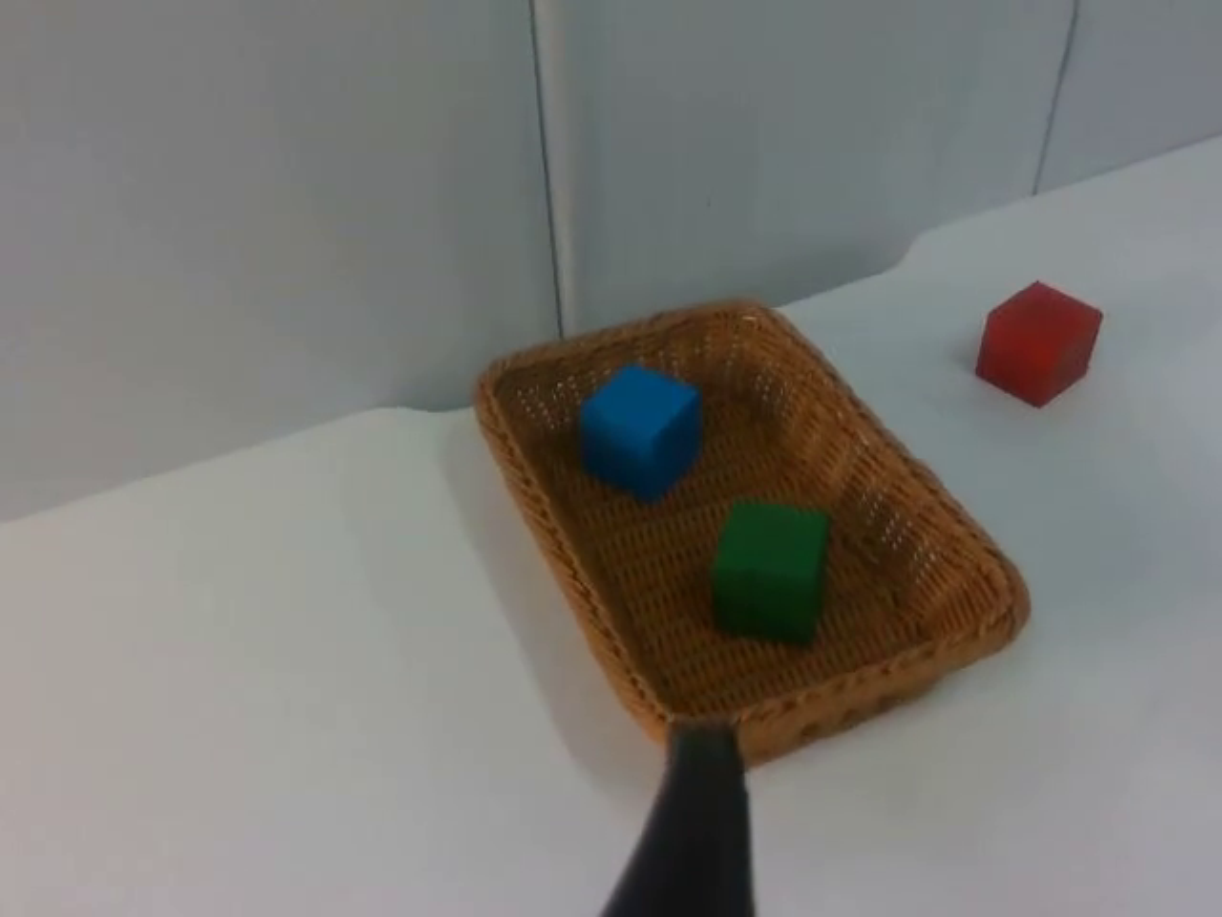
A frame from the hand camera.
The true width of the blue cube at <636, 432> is 3.0 inches.
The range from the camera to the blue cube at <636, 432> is 24.8 inches.
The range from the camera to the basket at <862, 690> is 19.6 inches.
